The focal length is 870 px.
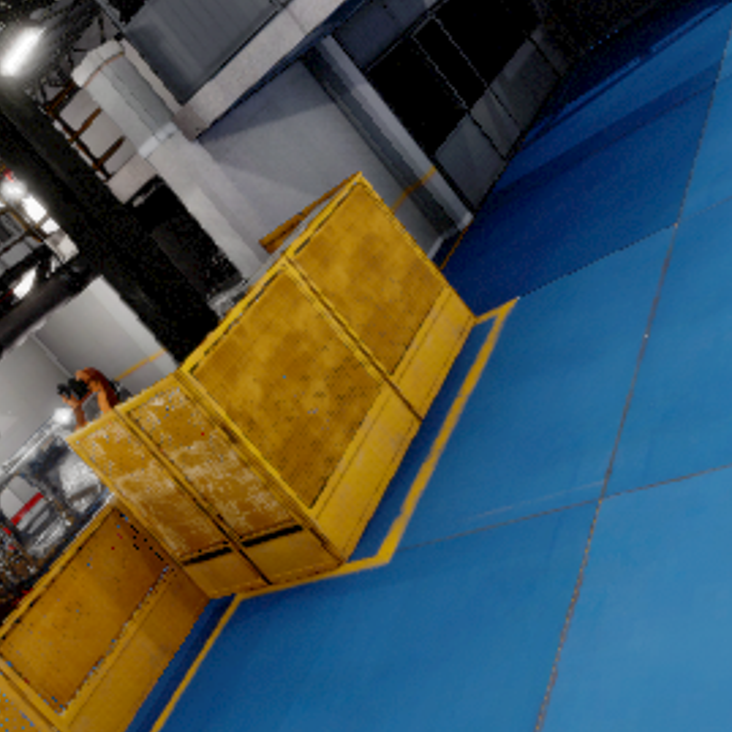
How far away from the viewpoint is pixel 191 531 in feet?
27.7

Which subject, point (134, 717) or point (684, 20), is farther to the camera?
point (684, 20)

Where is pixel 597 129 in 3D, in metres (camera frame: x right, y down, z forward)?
(3.46, -3.72, 14.08)

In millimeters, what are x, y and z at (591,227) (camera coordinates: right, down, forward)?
(2533, -1657, 10640)

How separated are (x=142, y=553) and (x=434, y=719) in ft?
13.5

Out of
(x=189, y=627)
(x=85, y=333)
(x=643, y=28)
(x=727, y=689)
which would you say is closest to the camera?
(x=727, y=689)

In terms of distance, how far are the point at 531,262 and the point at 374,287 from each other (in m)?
2.45

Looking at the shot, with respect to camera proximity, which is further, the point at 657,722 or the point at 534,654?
the point at 534,654

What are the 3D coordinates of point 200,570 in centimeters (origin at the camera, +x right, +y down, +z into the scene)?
(-172, 204, 876)

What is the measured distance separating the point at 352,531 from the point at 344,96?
8219mm

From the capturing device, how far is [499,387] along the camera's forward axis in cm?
868

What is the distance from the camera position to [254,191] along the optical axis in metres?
11.7

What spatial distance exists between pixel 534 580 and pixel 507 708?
985 mm

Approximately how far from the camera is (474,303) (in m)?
11.2

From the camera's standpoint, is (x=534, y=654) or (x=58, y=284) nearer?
(x=534, y=654)

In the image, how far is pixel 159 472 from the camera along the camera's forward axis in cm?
809

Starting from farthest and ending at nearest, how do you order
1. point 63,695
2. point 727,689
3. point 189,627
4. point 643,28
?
point 643,28
point 189,627
point 63,695
point 727,689

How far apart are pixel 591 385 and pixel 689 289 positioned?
120 cm

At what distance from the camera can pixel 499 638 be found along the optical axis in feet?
18.7

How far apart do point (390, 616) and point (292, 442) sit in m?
1.85

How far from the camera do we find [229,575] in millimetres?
8604

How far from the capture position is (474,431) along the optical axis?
325 inches

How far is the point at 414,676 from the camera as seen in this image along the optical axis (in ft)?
19.4
